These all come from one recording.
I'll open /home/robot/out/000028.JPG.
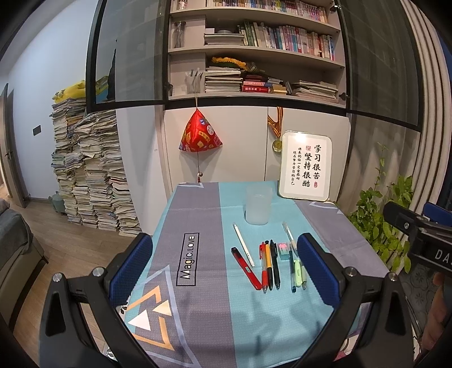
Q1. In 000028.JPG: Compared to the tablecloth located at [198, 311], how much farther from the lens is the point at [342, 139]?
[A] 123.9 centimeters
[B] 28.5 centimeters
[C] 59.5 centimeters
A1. [C] 59.5 centimeters

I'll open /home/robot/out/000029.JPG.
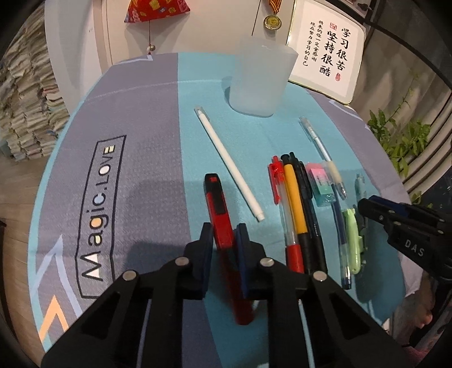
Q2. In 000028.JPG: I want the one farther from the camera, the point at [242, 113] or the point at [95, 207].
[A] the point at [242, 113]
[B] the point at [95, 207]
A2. [B] the point at [95, 207]

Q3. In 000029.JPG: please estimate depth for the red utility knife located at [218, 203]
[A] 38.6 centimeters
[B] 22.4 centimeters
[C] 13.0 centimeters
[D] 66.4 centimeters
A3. [C] 13.0 centimeters

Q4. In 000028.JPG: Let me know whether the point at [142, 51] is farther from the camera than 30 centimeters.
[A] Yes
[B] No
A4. [A] Yes

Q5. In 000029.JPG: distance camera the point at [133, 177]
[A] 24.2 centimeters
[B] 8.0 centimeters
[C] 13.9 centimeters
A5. [C] 13.9 centimeters

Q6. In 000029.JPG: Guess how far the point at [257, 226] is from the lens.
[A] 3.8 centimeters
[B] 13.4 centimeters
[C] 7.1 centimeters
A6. [B] 13.4 centimeters

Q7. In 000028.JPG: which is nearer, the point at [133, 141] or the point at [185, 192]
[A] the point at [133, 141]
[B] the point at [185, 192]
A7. [B] the point at [185, 192]

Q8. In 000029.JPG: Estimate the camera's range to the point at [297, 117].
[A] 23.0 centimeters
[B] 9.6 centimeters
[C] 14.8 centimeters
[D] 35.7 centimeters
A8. [A] 23.0 centimeters

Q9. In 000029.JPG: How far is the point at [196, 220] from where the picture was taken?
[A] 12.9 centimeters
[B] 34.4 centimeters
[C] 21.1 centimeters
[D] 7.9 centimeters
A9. [A] 12.9 centimeters

